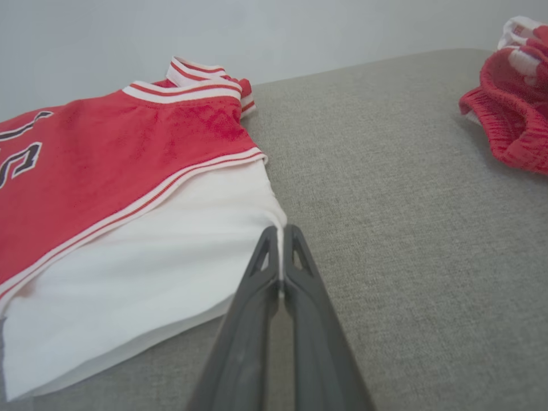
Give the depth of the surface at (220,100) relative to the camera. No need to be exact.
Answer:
0.23m, roughly.
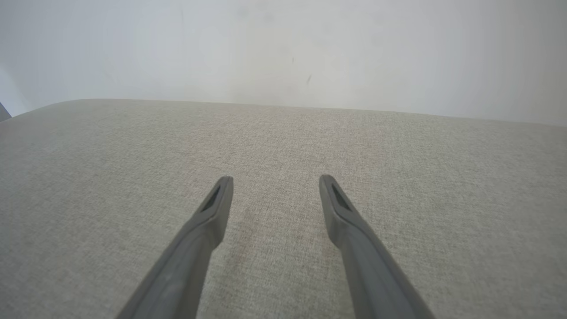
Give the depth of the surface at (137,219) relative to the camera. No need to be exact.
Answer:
0.14m, roughly.
